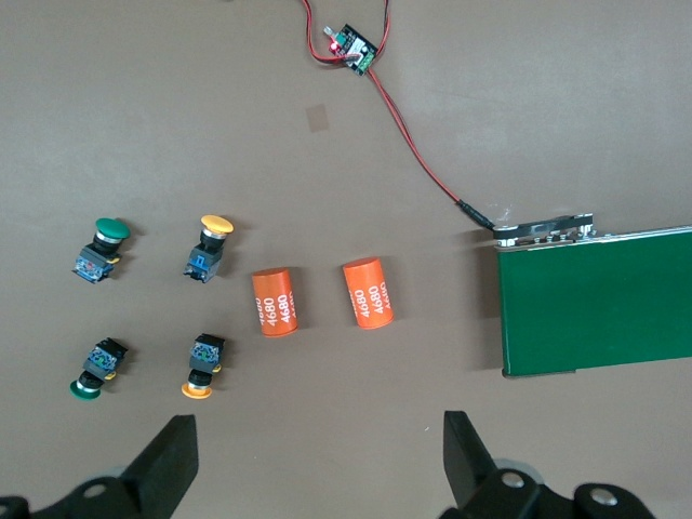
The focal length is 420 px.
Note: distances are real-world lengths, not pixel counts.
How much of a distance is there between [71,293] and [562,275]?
62.1 centimetres

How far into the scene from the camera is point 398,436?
58.6cm

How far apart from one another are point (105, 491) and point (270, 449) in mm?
539

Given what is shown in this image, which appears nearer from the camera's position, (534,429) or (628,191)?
(628,191)

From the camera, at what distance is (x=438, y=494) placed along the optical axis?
60.2 centimetres

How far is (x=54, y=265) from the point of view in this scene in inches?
21.79

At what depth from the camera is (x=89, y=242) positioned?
547 mm

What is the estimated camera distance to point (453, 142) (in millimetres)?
506

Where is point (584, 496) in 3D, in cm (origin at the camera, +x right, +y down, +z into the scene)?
(5.5, 5.4, 9.7)

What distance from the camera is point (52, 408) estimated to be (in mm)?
595

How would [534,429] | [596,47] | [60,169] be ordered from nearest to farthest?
[596,47], [60,169], [534,429]

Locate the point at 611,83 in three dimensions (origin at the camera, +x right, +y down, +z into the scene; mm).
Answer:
(308, -212, 488)

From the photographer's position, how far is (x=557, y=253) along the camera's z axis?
0.460m

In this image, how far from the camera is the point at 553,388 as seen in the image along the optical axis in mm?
565

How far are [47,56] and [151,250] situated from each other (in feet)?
0.848

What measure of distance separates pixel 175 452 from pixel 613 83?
0.578 m
